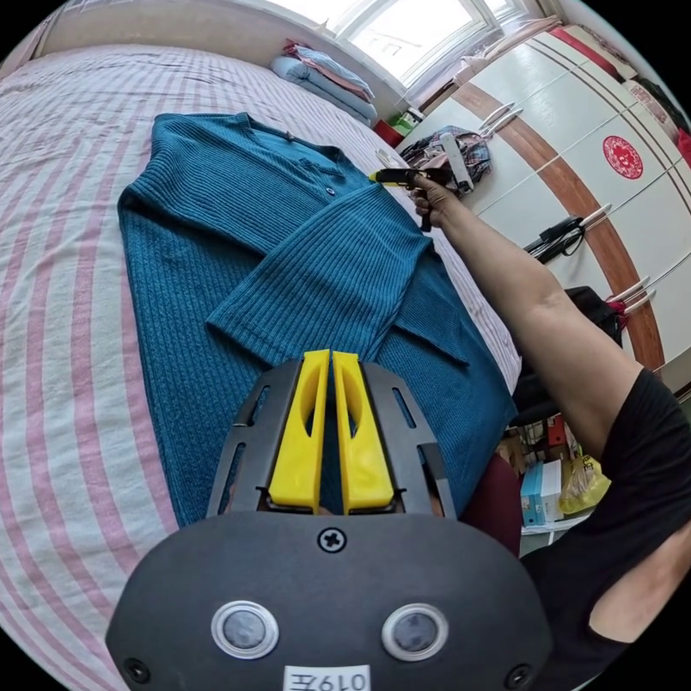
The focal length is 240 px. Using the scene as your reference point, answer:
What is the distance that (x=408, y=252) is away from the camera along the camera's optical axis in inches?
21.22

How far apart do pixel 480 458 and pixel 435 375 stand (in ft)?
0.608

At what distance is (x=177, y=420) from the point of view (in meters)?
0.134

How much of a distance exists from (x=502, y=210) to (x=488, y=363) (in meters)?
2.035

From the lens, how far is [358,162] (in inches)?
29.24

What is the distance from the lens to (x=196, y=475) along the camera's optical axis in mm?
128

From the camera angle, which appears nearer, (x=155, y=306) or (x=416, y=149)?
(x=155, y=306)

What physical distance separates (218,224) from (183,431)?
21.3 cm

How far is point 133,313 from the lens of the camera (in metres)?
0.155

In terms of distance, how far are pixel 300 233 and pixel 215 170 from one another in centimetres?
16.5

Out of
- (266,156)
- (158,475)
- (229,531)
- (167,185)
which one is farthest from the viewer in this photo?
(266,156)

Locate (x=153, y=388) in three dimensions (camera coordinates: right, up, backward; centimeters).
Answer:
(-13.2, -2.9, -13.2)

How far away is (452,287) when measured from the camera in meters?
0.629

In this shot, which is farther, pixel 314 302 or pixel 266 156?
pixel 266 156

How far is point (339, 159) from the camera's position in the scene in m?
0.567

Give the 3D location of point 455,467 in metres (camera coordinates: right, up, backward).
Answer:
(0.166, -0.175, -0.309)

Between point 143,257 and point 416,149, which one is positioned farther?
point 416,149

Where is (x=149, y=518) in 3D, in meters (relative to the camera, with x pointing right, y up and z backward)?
(-0.131, -0.118, -0.102)

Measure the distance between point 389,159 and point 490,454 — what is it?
4.245 ft

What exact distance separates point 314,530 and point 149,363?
0.163 m

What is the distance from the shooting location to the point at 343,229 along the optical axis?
1.236 feet

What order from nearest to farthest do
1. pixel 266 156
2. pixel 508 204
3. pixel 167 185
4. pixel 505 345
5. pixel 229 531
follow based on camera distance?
1. pixel 229 531
2. pixel 167 185
3. pixel 266 156
4. pixel 505 345
5. pixel 508 204

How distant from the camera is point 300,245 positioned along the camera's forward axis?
11.30 inches
